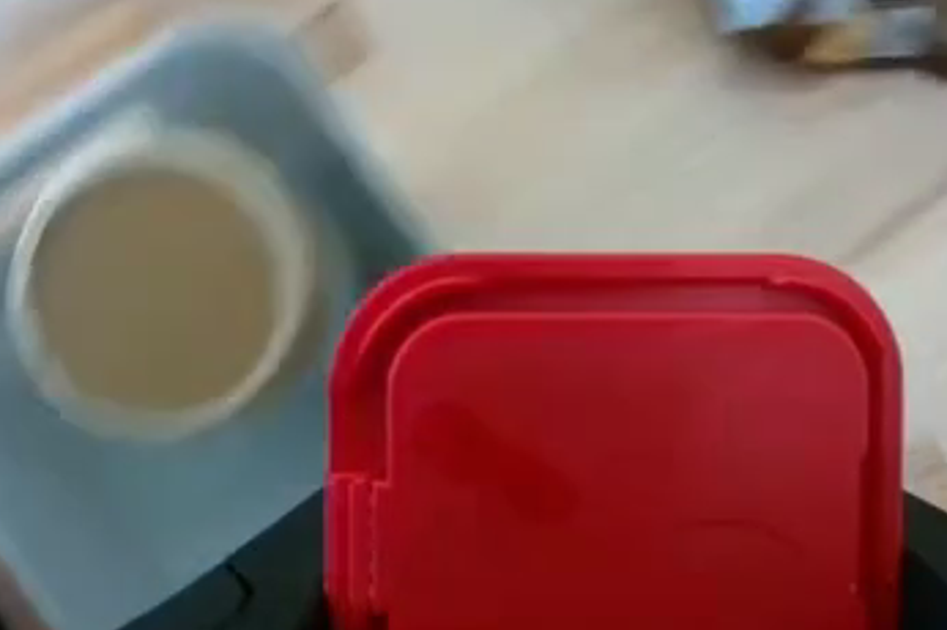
Question: Which horizontal direction does the round tan-topped cup take toward the red lid in this image, right or left?
Answer: Right.

Question: Does the round tan-topped cup measure under 4 centimetres across?
Answer: No.

Question: Imagine the robot picked up the red lid and placed it at the round tan-topped cup. Would it have moved the object closer to the camera or farther from the camera?
Answer: Farther.

Question: Looking from the grey tray near (x=110, y=516) in the image, is the red lid up or down?
Answer: Up.

Question: Given the red lid, is the grey tray near (x=110, y=516) left or right of it in the image?
Answer: Left.

Question: What depth direction, closer to the camera or farther from it, takes the grey tray near (x=110, y=516) to the round tan-topped cup?
Answer: Closer.

Question: Which way does the red lid have to go in the picture to reach the round tan-topped cup? Up or down?
Answer: Up.

